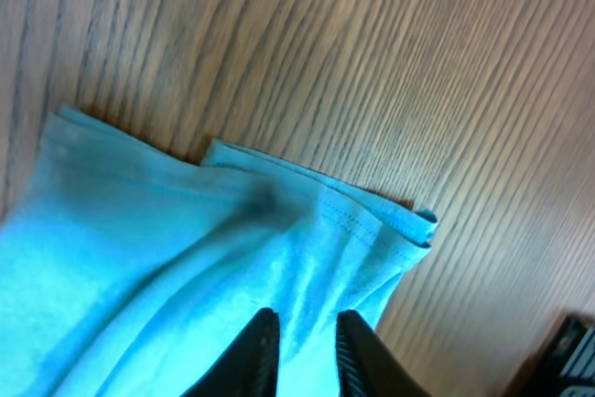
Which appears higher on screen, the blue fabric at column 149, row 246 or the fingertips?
In the frame, the blue fabric at column 149, row 246 appears higher than the fingertips.

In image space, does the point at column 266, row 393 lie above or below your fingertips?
In the frame, the point at column 266, row 393 is below the fingertips.

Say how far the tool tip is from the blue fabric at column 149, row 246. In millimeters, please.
Around 106 millimeters to the blue fabric at column 149, row 246.

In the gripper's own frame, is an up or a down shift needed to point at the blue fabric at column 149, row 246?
Shift down.

